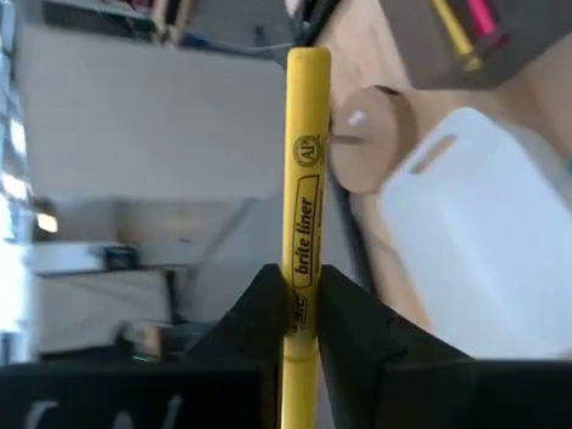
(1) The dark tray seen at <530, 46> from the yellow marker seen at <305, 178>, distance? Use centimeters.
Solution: ~35.3 centimeters.
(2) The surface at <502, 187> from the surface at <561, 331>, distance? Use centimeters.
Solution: ~13.4 centimeters.
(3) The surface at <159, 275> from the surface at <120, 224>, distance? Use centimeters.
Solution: ~76.7 centimeters.
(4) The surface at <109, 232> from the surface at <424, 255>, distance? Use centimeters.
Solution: ~469.2 centimeters.
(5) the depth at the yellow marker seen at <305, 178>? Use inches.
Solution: ~3.3 inches.
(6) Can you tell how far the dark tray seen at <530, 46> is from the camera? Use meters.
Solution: ~0.341 meters.
